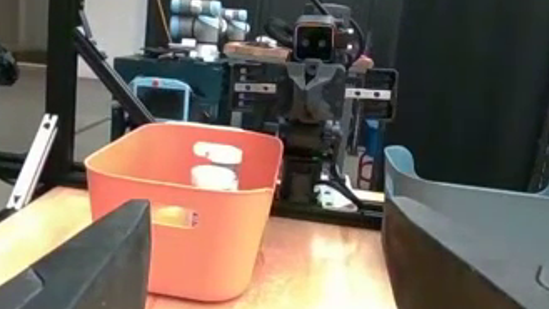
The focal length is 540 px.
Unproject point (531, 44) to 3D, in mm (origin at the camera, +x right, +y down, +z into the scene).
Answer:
(655, -286, 1458)

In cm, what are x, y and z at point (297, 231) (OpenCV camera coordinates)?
(2.8, 10.1, 73.1)

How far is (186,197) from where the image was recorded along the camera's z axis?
0.473 meters

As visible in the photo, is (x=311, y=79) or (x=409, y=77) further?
(x=409, y=77)

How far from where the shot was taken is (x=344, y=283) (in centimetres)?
59.9

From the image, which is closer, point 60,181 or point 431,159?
point 60,181

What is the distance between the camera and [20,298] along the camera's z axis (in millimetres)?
63

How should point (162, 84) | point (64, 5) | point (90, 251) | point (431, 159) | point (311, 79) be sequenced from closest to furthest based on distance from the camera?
point (90, 251) < point (311, 79) < point (64, 5) < point (431, 159) < point (162, 84)

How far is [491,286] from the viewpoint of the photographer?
0.243ft

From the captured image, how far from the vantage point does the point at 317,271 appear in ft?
2.029

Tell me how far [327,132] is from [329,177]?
9.6cm

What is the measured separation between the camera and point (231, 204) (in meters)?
0.476

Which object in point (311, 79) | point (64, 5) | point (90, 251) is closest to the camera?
point (90, 251)

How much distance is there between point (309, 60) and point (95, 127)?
3.988 meters

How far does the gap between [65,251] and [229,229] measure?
1.352 feet

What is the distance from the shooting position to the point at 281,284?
1.885 ft

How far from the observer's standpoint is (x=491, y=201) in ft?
1.897

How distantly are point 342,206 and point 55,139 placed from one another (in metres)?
0.432

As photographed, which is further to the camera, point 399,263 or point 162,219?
point 162,219

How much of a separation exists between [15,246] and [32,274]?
1.875ft

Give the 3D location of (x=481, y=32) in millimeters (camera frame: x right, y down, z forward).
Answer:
(553, -331, 1517)

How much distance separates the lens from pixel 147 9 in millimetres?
5019

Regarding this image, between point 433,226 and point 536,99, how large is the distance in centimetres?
151.7
